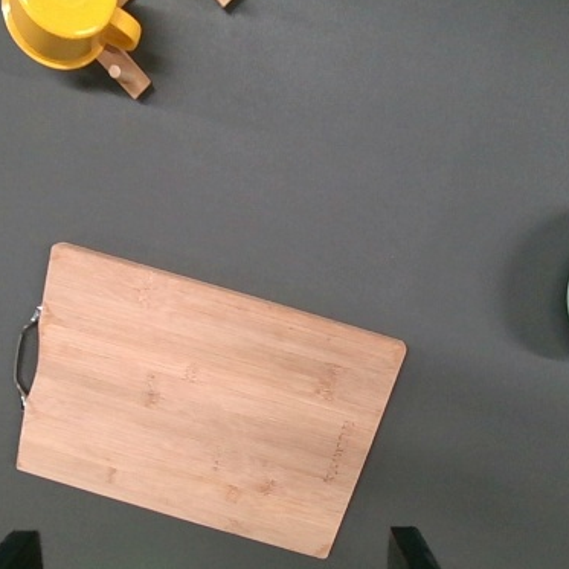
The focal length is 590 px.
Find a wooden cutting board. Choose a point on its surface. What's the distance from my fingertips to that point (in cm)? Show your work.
Where the fingertips would meet: at (217, 567), depth: about 16.4 cm
Wooden cutting board: at (214, 406), depth: about 56.2 cm
Forward = object depth - fingertip depth = 56.2 - 16.4 = 39.8 cm
Right of the fingertips: about -2.8 cm
Down from the fingertips: about -0.3 cm
Straight-line distance = sqrt(forward^2 + right^2 + down^2) = sqrt(39.8^2 + (-2.8)^2 + (-0.3)^2) = 39.9 cm
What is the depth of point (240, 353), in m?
0.545
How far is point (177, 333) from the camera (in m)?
0.544
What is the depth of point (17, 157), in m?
0.521
